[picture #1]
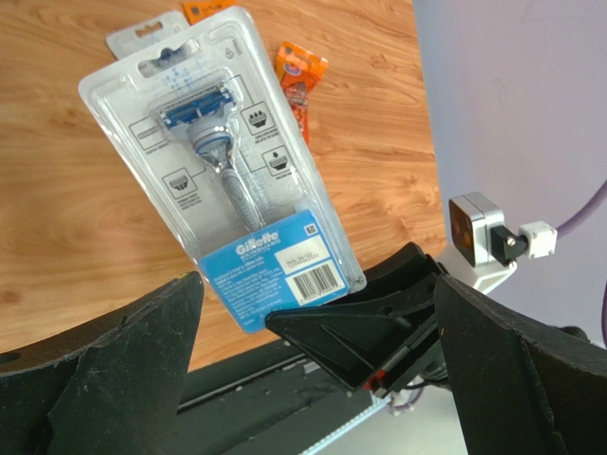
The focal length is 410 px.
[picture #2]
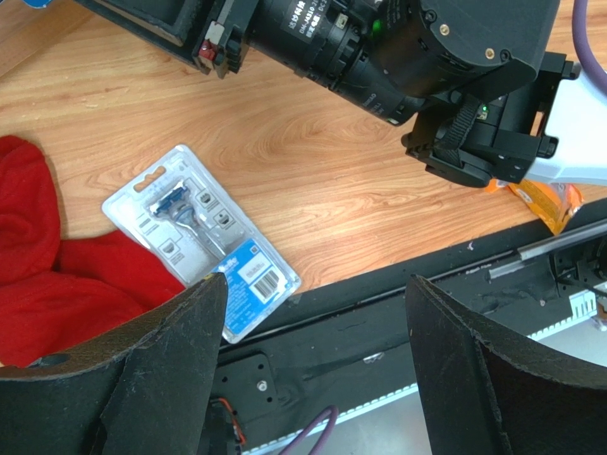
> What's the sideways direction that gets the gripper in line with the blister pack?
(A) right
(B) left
B
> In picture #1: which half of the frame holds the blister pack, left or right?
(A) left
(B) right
A
